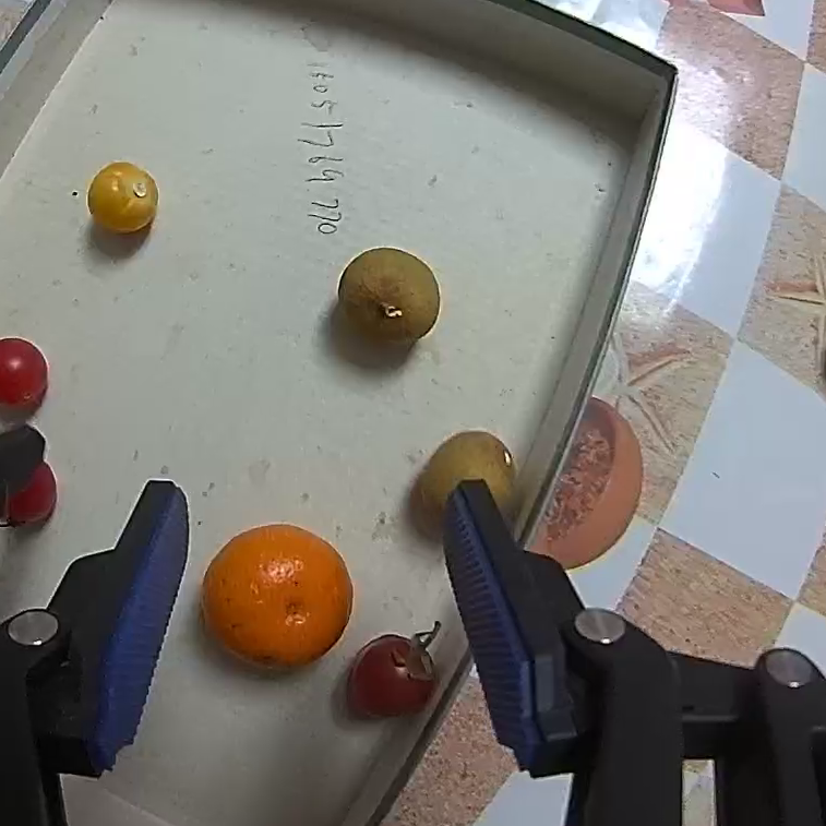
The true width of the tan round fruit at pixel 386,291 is 2.7 cm.
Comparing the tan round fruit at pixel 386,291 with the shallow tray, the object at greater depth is the shallow tray.
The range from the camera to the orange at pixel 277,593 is 15.8 cm.
